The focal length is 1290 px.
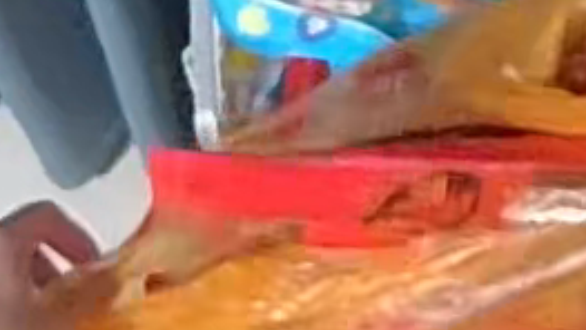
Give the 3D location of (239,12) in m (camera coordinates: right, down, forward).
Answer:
(-0.027, -0.078, 0.656)

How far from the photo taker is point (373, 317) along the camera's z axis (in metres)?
0.48

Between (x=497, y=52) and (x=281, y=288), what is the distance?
0.12m

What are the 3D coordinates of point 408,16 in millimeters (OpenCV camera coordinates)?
(63, -80, 698)

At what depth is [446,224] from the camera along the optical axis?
18.15 inches

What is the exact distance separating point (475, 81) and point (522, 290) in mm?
76

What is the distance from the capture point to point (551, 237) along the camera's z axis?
1.462ft

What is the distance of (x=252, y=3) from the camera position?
0.66 meters

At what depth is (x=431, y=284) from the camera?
466 millimetres

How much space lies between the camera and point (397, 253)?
47.2 cm

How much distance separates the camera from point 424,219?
0.46 meters

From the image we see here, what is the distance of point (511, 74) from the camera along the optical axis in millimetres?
443

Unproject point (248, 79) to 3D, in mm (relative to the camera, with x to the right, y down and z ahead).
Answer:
(-27, -52, 788)

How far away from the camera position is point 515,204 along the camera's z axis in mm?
446
